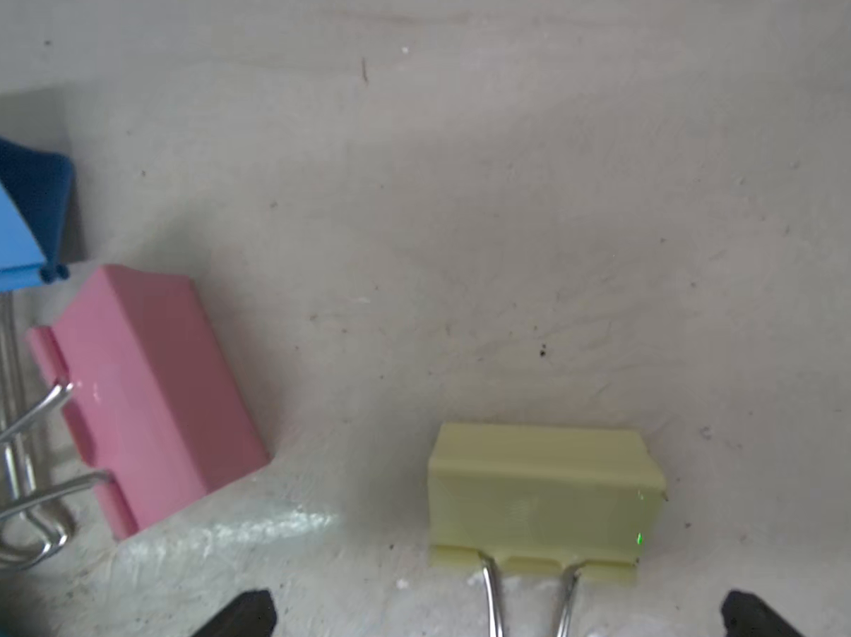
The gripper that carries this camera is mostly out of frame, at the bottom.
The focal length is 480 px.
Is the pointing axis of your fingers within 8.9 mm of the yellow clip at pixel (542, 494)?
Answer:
No.
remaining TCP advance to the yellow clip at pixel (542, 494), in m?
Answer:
0.017 m.
